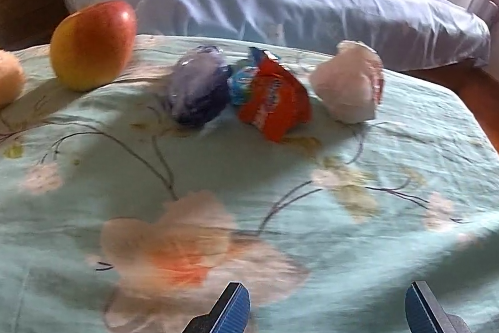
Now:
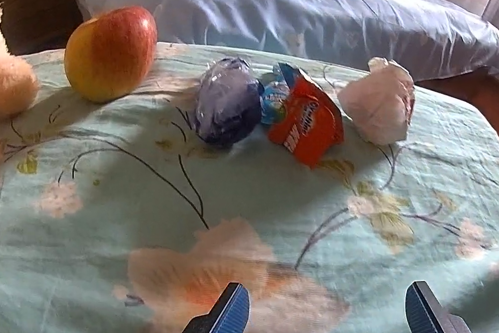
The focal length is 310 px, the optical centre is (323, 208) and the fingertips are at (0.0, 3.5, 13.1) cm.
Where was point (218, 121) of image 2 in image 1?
[189, 101]
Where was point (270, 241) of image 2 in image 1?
[234, 211]
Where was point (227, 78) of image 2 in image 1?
[198, 61]
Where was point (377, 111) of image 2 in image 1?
[344, 90]
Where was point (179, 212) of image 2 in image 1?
[150, 186]
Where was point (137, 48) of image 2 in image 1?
[117, 39]
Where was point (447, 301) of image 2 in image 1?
[411, 268]
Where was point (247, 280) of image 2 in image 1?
[210, 247]
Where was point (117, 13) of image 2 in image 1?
[98, 6]
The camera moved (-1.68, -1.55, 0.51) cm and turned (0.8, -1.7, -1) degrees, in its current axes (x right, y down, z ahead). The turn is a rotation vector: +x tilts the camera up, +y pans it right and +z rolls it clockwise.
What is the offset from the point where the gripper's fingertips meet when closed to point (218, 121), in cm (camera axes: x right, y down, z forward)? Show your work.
In image 1: (189, 101)
Lens distortion: too large to triangulate
Depth by eye ≈ 19.2 cm
Right of the camera ≈ -7.0 cm
Down from the camera ≈ -5.8 cm
Offset = (right, down, depth) - fingertips = (-7.0, -5.8, 19.2) - (0.0, 3.5, 13.1) = (-7.0, -9.3, 6.1) cm
If I closed now, would that point be between the fingertips? no
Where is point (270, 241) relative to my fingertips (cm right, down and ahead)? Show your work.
In image 1: (234, 211)
Lens distortion: small
With the camera's turn undone = (234, 211) rotated by (-0.8, 1.7, 1) degrees = (244, 214)
Parallax in y = 214 - 241 = -27 px
Pixels from centre = 214 - 208 = 6 px
Depth = (focal length × move down - pixels from centre × move ahead) / parallax = (310 × (-1.55) - 6 × 0.51) / (-27) = (-480.5 - 3.06) / (-27) = -483.56 / (-27) = 17.9 cm
Right of the camera = (x - centre x) × depth / focal length = (270 - 323) × 17.9 / 310 = -3.1 cm
Down from the camera = (y - centre y) × depth / focal length = (241 - 208) × 17.9 / 310 = 1.9 cm
Offset = (right, down, depth) - fingertips = (-3.1, 1.9, 17.9) - (0.0, 3.5, 13.1) = (-3.1, -1.6, 4.8) cm
If I closed now, would that point be between the fingertips? no
